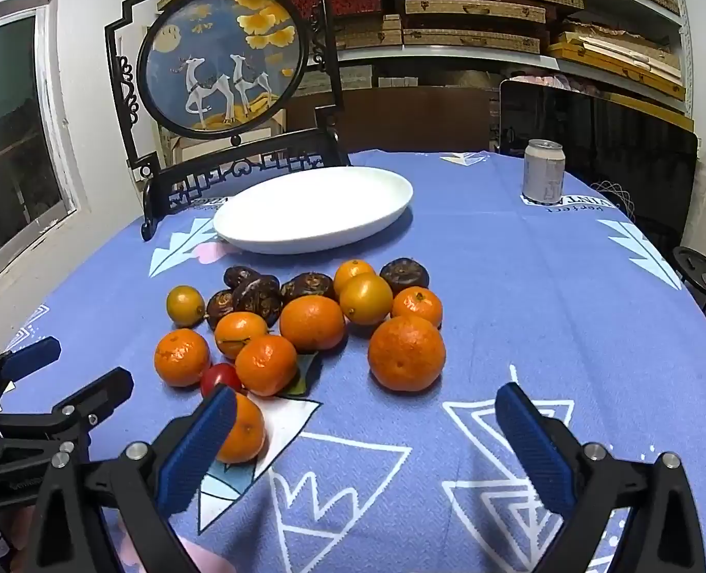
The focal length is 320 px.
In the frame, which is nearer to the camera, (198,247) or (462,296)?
(462,296)

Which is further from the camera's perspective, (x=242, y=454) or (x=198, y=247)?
(x=198, y=247)

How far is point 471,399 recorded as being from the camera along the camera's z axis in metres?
0.175

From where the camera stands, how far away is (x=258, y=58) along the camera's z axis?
16.55 inches

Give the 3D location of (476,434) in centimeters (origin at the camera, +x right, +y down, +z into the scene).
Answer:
(6.9, 8.4, 15.5)

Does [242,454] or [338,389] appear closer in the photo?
[242,454]

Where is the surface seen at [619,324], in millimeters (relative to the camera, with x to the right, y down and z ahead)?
(221, 31, 191)

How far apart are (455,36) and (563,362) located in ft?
3.970

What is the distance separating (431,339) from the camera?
17.0 centimetres

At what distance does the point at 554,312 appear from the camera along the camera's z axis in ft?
0.723

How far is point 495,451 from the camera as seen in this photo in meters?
0.143

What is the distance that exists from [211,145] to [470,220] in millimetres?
1324

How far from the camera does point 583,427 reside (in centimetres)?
13.8

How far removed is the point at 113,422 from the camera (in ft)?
0.576

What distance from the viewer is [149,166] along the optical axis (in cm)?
45.8

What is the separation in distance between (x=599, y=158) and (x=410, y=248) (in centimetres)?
108.1

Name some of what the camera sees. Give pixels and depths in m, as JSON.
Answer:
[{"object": "green leaf", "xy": [303, 374], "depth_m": 0.188}, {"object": "large orange", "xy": [406, 354], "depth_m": 0.168}]

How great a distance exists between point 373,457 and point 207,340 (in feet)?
0.549
